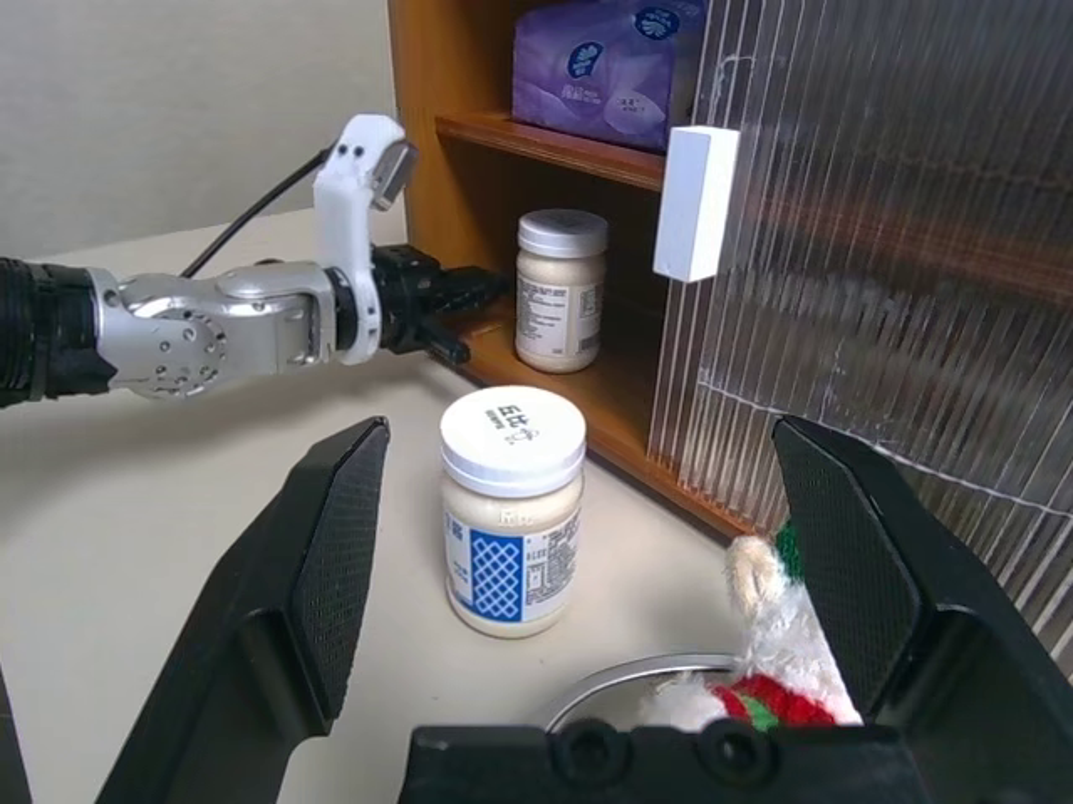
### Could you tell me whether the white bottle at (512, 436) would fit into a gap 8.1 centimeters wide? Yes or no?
Yes

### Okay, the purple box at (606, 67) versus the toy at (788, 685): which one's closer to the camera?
The toy

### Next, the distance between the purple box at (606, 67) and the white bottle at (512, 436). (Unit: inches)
7.7 inches

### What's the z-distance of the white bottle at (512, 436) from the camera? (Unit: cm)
23.8 centimeters

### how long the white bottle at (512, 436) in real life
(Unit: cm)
9.8 centimeters

